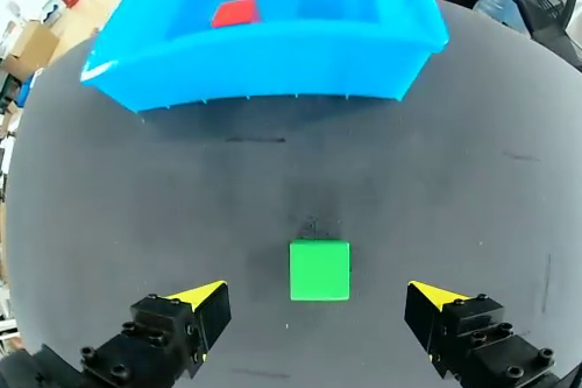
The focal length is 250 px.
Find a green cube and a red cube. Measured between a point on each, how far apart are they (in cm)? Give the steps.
Green cube: at (320, 272), depth ≈ 11.6 cm
Red cube: at (235, 12), depth ≈ 13.0 cm
Difference across the image ≈ 18.1 cm
Depth difference = 13.0 - 11.6 = 1.4 cm
Distance = √(difference across the image² + depth difference²) = √(18.1² + 1.4²) = 18.2 cm
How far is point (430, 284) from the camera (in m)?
0.14
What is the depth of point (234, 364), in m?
0.13
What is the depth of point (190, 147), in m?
0.15
